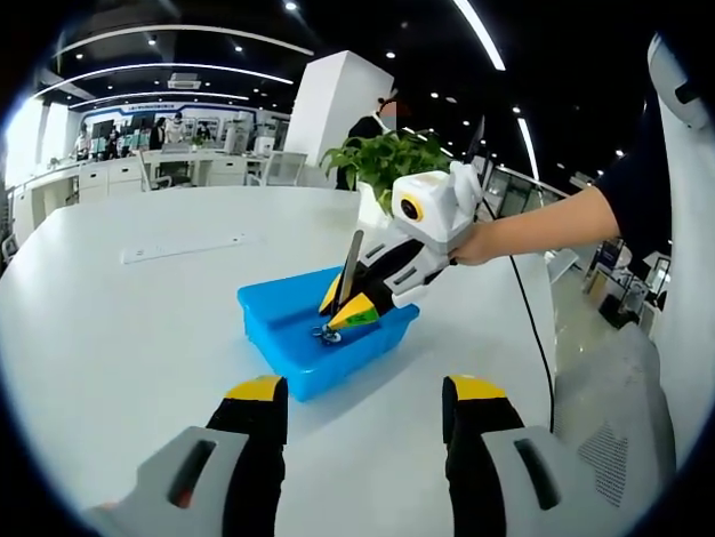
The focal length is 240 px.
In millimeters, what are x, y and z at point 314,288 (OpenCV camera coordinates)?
(-53, 25, 296)

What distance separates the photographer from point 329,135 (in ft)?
9.390

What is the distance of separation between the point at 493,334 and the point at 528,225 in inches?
8.02

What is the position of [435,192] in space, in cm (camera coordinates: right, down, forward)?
(6.6, -6.5, 19.2)

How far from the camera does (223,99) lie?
4.057 meters

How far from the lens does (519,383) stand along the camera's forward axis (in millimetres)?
245

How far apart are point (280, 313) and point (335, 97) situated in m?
3.275

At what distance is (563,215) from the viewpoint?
199 millimetres

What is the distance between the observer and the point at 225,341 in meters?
0.219

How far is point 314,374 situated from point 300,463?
0.074m

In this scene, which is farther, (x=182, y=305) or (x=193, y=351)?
(x=182, y=305)

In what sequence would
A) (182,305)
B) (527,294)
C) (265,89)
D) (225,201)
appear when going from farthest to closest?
(265,89), (225,201), (527,294), (182,305)

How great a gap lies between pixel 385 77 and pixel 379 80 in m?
0.154

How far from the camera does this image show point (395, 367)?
0.249 m

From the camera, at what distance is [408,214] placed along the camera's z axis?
22.0 centimetres

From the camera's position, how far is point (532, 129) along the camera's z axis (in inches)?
112.40

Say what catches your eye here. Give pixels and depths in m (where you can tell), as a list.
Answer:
- cable (533, 327)
- potted plant (387, 161): 0.613 m
- container (284, 339)

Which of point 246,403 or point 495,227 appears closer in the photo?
point 246,403
